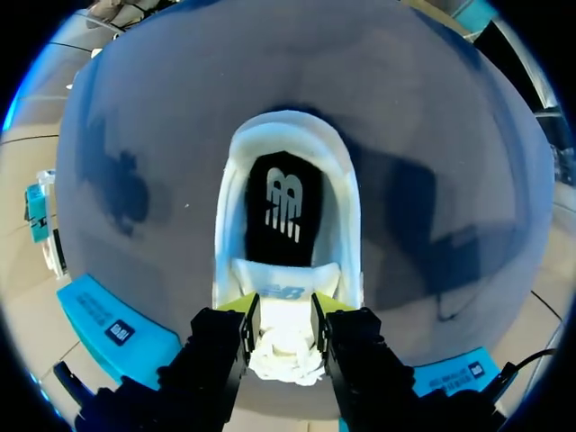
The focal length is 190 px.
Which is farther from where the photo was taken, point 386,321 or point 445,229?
point 386,321

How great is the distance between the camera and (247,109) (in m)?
0.170

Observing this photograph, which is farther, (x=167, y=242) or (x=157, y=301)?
(x=157, y=301)

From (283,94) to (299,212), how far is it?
0.124m

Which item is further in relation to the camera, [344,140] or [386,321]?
[386,321]

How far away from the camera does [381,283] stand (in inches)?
7.69

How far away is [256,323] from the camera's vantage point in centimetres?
9.4

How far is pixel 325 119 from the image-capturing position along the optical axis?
165mm

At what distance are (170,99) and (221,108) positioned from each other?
0.085 m

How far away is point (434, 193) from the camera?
166mm

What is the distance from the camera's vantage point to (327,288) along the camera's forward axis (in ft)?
0.382

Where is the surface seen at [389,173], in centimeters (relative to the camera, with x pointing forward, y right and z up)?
(16.9, 10.4, 4.8)

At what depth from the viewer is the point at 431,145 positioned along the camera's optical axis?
15.4 centimetres

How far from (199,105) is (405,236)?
0.903 feet

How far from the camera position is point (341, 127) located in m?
0.165

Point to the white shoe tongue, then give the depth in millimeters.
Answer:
[286, 334], 119 millimeters

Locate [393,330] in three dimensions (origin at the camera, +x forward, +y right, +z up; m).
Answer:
(0.210, 0.155, -0.159)

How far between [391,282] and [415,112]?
0.198m
